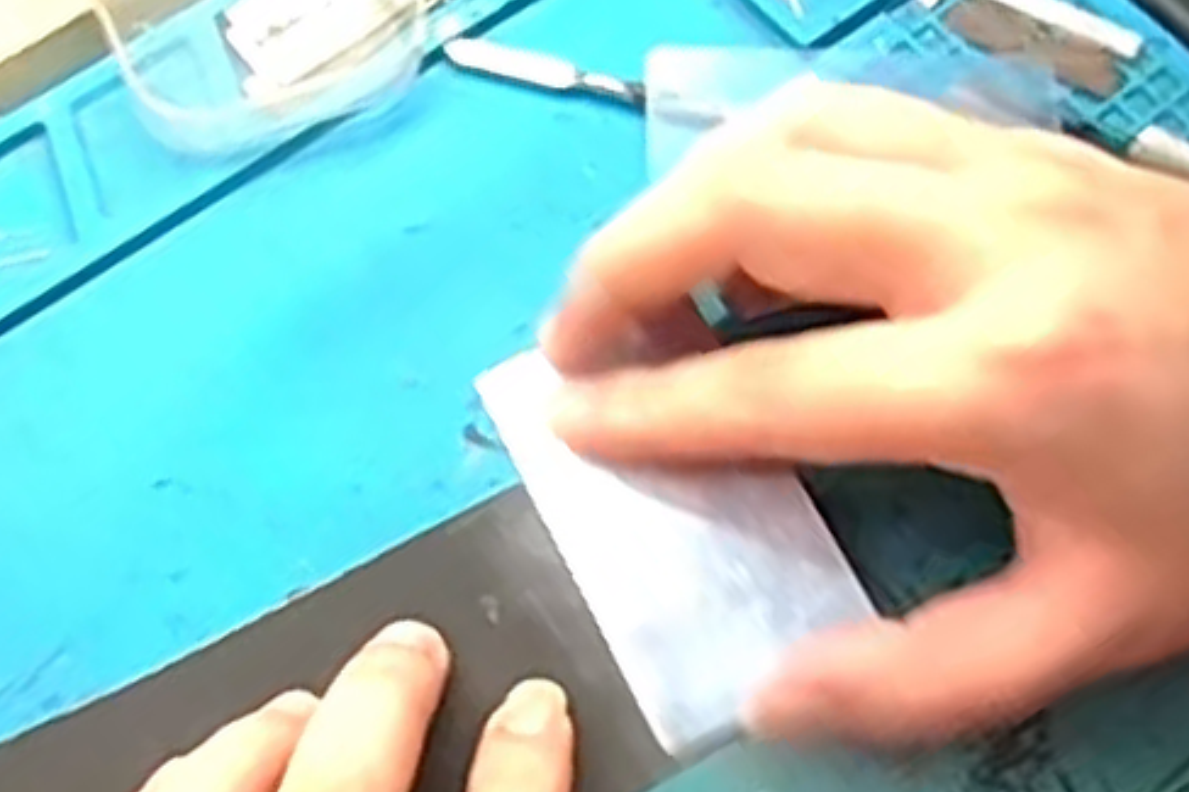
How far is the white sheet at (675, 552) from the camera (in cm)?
28.2
